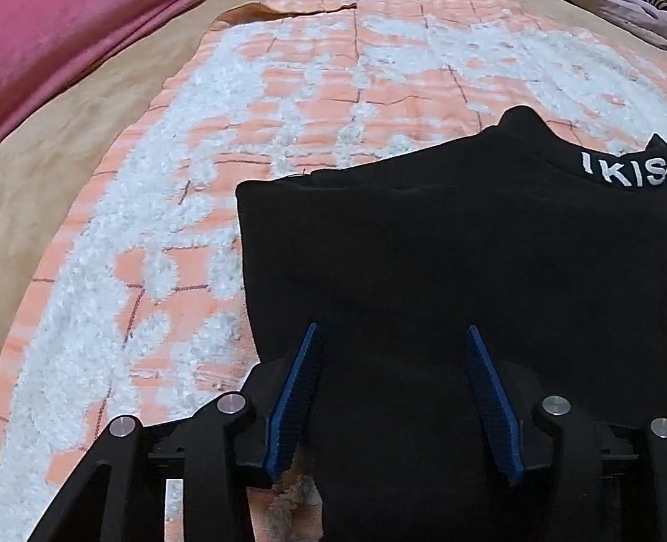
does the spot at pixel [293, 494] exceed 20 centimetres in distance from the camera Nope
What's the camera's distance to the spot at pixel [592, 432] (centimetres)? Approximately 5.9 centimetres
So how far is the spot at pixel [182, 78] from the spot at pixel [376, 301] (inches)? Approximately 10.0 inches
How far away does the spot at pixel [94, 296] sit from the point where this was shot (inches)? Approximately 6.0 inches
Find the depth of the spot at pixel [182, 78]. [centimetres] Approximately 26.3 centimetres
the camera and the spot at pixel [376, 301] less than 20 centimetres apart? Yep
